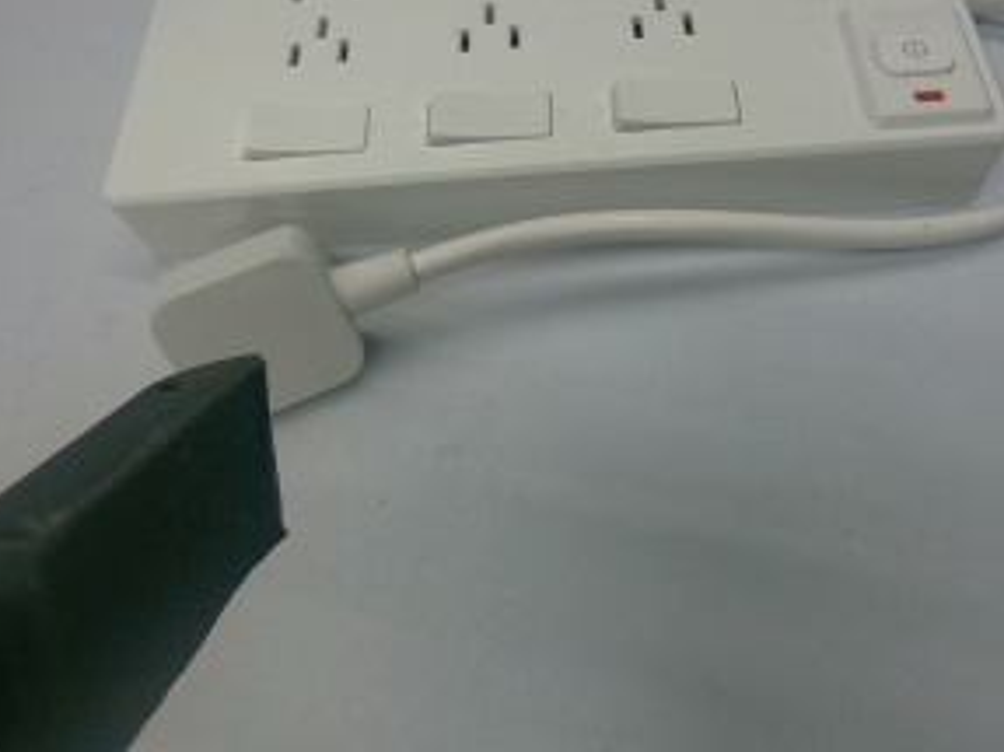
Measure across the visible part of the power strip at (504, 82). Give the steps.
Actual size ~ 20.6 cm
Opposite edges: (132, 109), (976, 48)
Size in pixels = sqrt((976 - 132)**2 + (109 - 48)**2) = 846 px
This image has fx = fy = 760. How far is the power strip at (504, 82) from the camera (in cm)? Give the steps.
Depth = focal length * actual size / size in pixels = 760 * 20.6 / 846 = 18.5 cm
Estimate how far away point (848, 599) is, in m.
0.151
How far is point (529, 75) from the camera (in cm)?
18.6
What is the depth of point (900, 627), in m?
0.148
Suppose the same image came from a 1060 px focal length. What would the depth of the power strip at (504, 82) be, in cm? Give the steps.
Depth = focal length * actual size / size in pixels = 1060 * 20.6 / 846 = 25.8 cm
